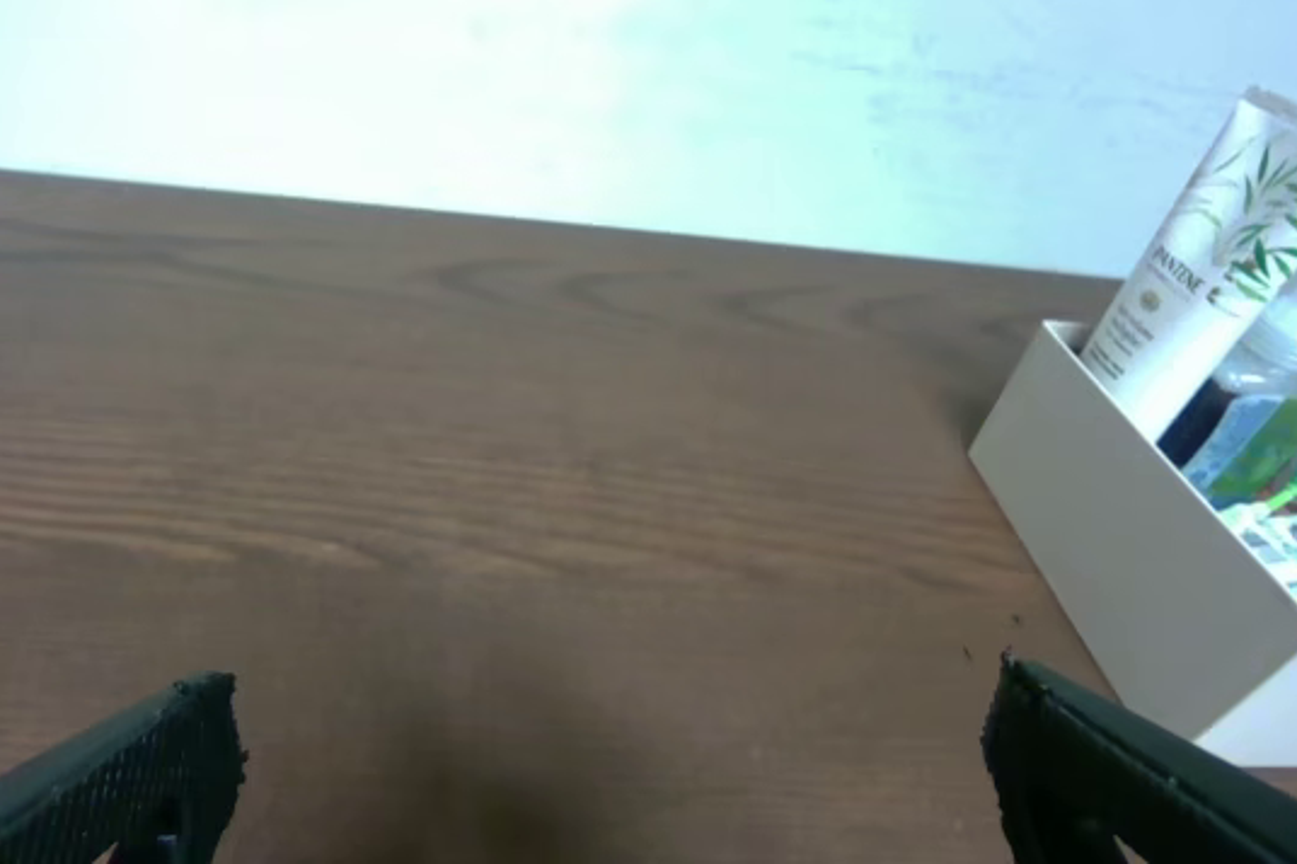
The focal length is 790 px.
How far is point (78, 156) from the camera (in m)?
0.565
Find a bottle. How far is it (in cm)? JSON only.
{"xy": [1278, 388], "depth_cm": 35.9}
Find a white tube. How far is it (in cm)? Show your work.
Location: (1278, 182)
Edges: (1166, 219), (1266, 302)
Apparent size = √((1266 − 1166)² + (302 − 219)²) = 130 px
Real size ≈ 5.4 cm
Depth = focal length × real size / apparent size = 790 × 5.4 / 130 = 32.8 cm
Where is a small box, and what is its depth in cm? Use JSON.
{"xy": [1225, 661], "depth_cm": 28.4}
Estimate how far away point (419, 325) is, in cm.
48.3
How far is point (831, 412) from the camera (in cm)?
46.9
